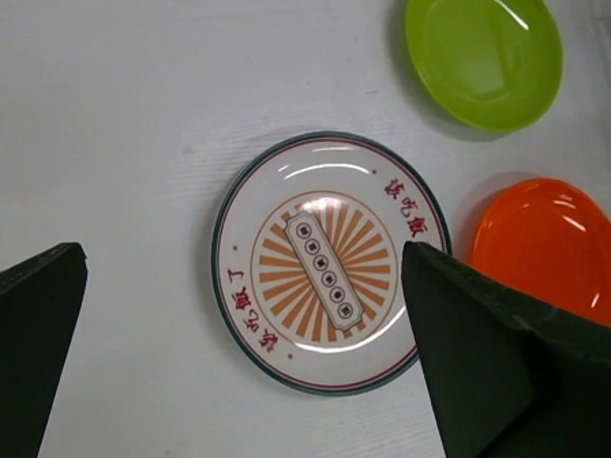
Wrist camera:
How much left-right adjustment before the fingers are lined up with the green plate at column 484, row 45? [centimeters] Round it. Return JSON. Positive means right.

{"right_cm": 19}

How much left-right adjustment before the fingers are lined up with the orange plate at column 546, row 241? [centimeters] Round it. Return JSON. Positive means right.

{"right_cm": 24}

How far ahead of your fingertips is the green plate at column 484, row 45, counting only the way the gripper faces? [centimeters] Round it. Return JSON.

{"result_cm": 29}

